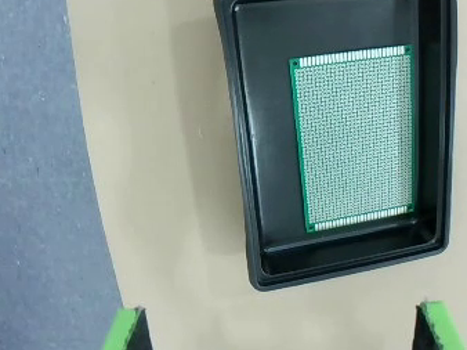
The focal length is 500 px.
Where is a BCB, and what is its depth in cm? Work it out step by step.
Position in the image: (355, 140)
Opposite edges: (298, 144), (414, 132)
Size in the image = sqrt((414 - 298)^2 + (144 - 132)^2) = 117 px
Physical size ≈ 8.0 cm
Distance = focal length * physical size / size in the image = 500 * 8.0 / 117 = 34.2 cm
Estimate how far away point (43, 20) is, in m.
1.027
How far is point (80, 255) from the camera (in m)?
1.261
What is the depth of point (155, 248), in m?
0.326
